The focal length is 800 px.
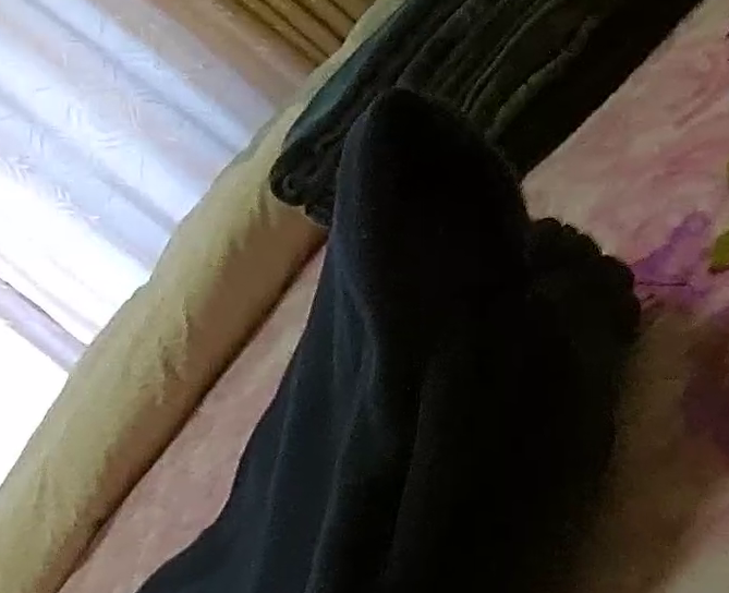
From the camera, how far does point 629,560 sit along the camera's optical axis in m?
0.178

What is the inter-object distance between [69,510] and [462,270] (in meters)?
0.761

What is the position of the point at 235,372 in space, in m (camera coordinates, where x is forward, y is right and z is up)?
(0.804, -0.130, -0.074)

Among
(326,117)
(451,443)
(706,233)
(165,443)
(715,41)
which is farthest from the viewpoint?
(165,443)

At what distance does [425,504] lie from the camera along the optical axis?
0.161 metres

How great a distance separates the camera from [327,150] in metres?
0.496

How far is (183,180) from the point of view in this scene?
2.088 metres

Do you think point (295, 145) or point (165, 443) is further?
point (165, 443)

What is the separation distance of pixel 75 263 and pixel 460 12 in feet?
5.648

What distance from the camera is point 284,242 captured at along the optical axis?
0.899m

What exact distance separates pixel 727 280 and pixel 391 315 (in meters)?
0.119

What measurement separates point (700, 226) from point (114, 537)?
66.8 centimetres

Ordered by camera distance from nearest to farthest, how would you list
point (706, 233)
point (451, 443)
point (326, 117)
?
1. point (451, 443)
2. point (706, 233)
3. point (326, 117)

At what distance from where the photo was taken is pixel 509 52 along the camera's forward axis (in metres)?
0.446

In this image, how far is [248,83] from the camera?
2.135 m

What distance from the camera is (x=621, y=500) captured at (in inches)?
7.72

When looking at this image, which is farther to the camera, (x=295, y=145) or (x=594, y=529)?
(x=295, y=145)

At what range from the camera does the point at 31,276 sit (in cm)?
194.1

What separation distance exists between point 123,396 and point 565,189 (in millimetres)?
607

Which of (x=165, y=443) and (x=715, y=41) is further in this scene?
(x=165, y=443)

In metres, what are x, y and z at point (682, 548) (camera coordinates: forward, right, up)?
(0.166, 0.073, -0.055)

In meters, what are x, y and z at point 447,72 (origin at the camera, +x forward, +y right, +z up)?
(0.461, 0.047, 0.134)

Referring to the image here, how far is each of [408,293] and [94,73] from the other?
2057 millimetres
